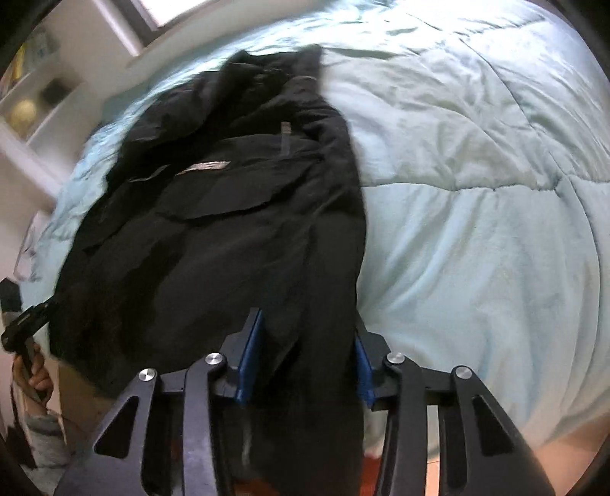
is the surface at (x=245, y=176) nearer to camera compared to the surface at (x=386, y=268)
Nope.
Figure out the depth difference between the surface at (x=344, y=160) and the closer surface at (x=281, y=392)
The surface at (x=344, y=160) is 6.2 cm farther back.
Need to know the nearer one: the surface at (x=298, y=366) or the surface at (x=395, y=82).
The surface at (x=298, y=366) is closest.
Range to the surface at (x=348, y=303)?
Somewhere near 11.6 cm.
Distance, the surface at (x=395, y=82) to the surface at (x=386, y=268)?
It comes to 27.6 cm.
